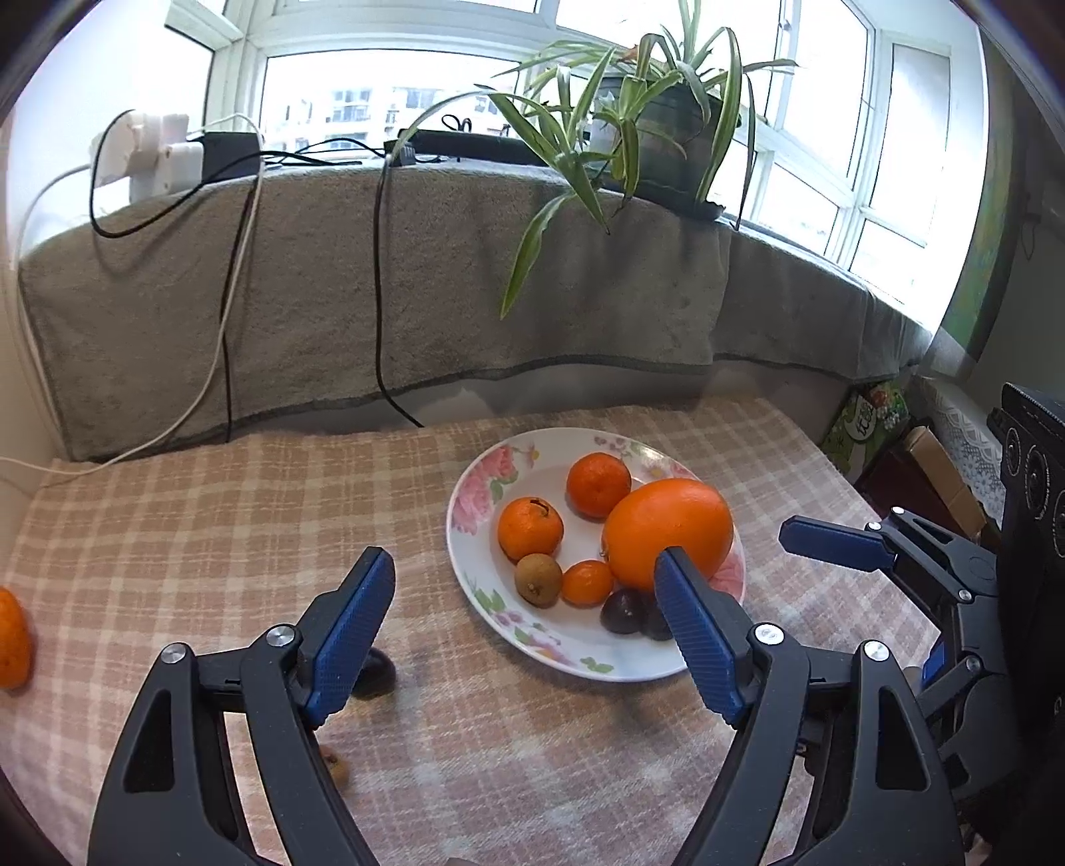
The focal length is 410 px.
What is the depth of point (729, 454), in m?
0.36
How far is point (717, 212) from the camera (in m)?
0.30
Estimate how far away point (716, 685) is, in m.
0.07
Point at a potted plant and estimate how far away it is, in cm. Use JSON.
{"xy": [659, 121], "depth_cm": 25.2}
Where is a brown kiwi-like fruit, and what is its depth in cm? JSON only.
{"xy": [538, 575], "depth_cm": 19.8}
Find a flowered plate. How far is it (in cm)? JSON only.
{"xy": [567, 639], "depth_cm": 18.1}
